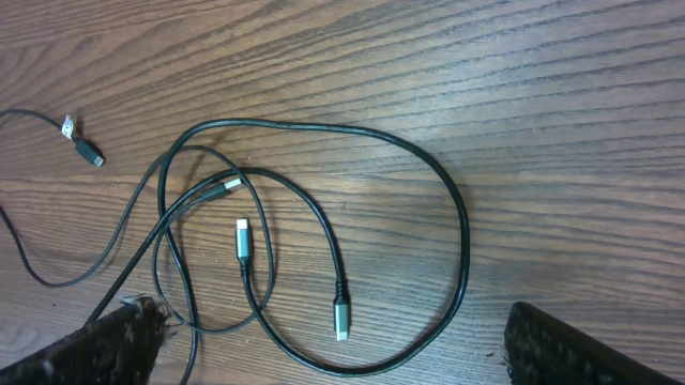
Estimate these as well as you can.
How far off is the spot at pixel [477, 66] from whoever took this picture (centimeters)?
About 19.9 cm.
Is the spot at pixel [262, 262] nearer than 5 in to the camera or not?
no
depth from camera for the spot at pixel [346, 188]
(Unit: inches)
Looks like 9.2 in.
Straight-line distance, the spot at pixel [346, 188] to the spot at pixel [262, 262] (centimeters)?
Somewhere around 8.8 cm.
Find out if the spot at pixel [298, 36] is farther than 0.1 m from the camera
yes
